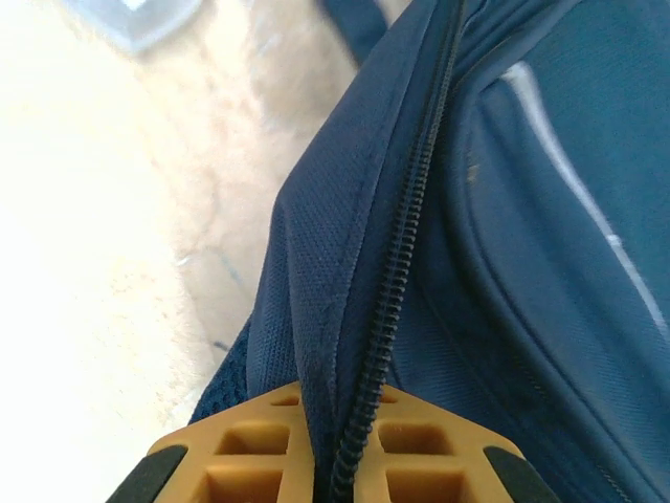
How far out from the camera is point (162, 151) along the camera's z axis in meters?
0.161

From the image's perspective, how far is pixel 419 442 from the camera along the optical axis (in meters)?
0.072

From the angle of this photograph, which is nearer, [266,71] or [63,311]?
[63,311]

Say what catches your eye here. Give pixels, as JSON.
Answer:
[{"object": "zipper", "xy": [403, 262]}]

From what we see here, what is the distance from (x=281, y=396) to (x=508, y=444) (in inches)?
1.63

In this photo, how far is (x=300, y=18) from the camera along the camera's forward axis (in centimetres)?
19.1

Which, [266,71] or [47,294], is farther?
[266,71]

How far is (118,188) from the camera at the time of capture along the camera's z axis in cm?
15.4

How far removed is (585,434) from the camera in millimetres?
173

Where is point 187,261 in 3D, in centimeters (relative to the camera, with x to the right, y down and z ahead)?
(-5.8, 0.4, 16.0)

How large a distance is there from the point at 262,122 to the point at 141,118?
0.048m

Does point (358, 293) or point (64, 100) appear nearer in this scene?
point (358, 293)

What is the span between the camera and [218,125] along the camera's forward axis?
6.72 inches

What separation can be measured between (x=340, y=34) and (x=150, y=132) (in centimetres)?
10.3

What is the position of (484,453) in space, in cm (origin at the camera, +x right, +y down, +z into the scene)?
(2.2, 3.1, 6.2)

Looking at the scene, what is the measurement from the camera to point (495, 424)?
173 mm

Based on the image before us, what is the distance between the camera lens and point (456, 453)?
0.062m

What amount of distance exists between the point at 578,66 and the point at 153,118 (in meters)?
0.200
